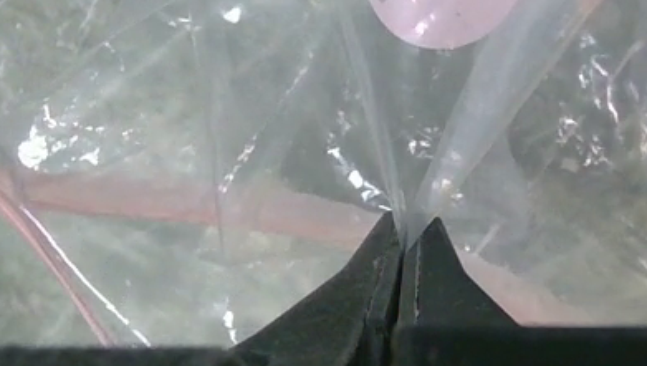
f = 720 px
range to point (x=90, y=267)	37.4 centimetres
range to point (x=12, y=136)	37.4 centimetres
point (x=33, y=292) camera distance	38.3 centimetres
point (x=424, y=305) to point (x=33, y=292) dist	33.0 centimetres
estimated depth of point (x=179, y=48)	34.7 centimetres
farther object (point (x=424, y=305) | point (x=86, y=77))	point (x=86, y=77)
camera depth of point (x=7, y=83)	37.1 centimetres
